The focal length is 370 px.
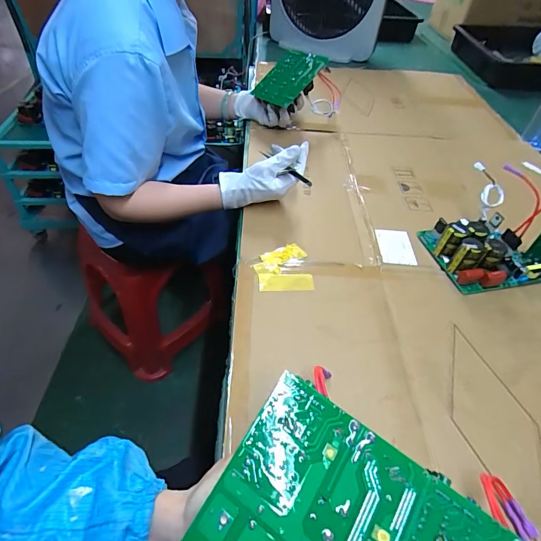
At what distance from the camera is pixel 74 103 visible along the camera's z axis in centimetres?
50.1

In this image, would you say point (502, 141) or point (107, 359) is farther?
point (107, 359)

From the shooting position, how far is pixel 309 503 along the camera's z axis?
277mm

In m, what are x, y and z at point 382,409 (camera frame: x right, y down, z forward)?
(0.116, 0.145, 0.425)

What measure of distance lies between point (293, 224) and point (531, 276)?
1.137ft

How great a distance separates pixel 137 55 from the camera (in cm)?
44.2

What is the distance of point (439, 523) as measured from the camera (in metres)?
0.28

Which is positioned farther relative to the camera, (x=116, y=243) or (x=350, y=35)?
(x=350, y=35)

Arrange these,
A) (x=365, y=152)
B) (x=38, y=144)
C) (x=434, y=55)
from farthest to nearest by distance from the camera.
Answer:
(x=434, y=55)
(x=38, y=144)
(x=365, y=152)

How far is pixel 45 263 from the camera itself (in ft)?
4.78

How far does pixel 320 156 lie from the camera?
0.75m

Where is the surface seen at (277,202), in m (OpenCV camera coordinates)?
(0.007, -0.120, 0.618)

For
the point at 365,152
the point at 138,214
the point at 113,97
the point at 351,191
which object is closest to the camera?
the point at 113,97

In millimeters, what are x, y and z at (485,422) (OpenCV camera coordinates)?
(219, 153, 424)

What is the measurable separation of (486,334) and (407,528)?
302mm

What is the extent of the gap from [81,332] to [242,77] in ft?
4.01

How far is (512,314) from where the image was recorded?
52.9 centimetres

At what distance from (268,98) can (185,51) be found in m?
0.23

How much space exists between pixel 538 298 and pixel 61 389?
1198mm

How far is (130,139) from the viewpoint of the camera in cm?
50.1

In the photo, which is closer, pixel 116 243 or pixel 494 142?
pixel 116 243

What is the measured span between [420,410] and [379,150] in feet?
1.78

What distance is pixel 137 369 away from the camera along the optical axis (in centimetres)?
114.6
